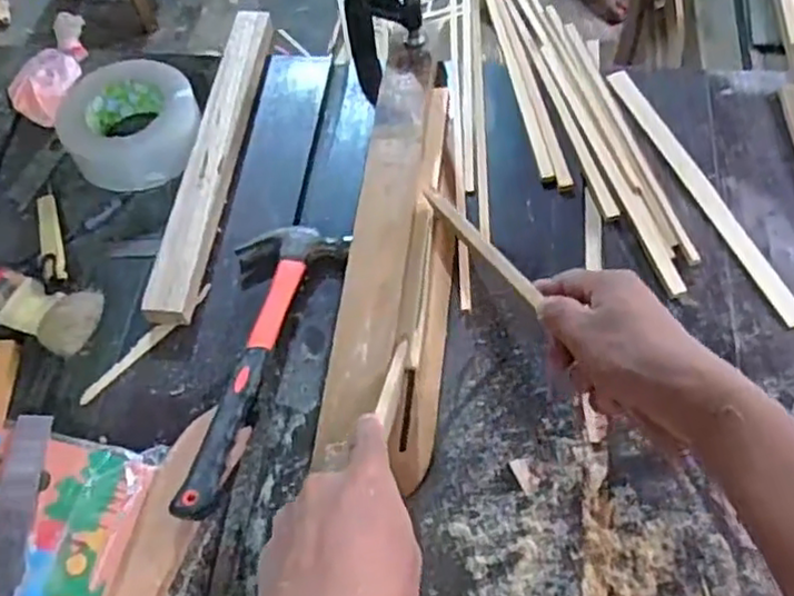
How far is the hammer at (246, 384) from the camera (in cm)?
61.2
